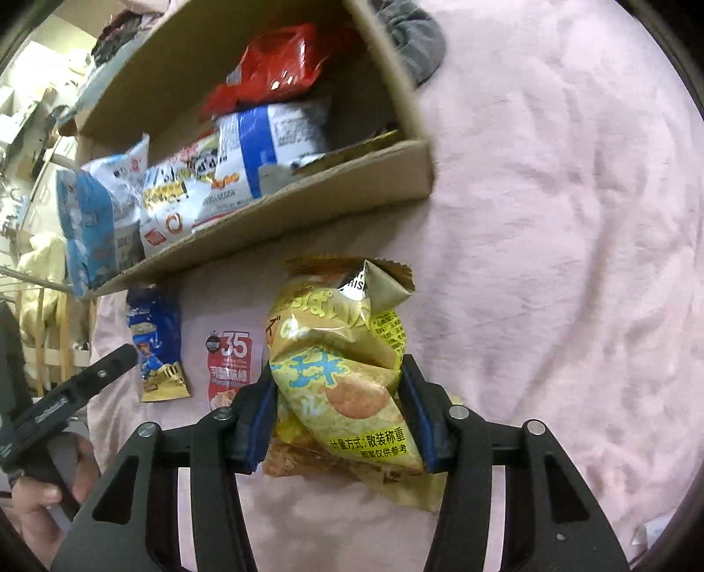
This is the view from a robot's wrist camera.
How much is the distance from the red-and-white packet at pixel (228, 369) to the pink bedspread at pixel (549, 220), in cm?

22.3 cm

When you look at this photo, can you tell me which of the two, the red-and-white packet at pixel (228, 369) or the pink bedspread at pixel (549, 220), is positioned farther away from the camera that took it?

the red-and-white packet

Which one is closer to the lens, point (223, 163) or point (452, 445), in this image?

point (452, 445)

